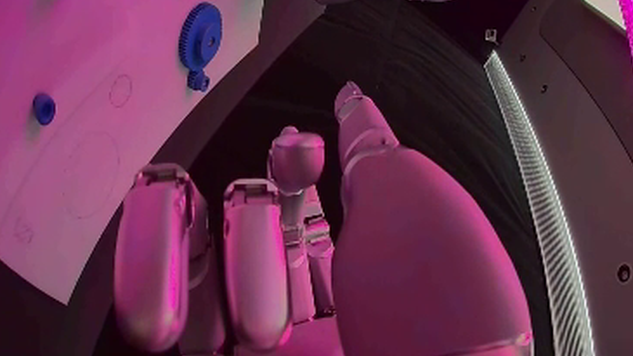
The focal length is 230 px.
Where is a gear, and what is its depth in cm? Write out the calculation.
Position in the image: (200, 33)
Opposite edges: (200, 4), (200, 70)
Span in the image = 70 - 4 = 66 px
Physical span ~ 5.7 cm
Depth = focal length * physical span / span in the image = 230 * 5.7 / 66 = 19.9 cm
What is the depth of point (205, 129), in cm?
32.2
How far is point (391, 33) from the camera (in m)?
1.538
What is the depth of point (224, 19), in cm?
23.9
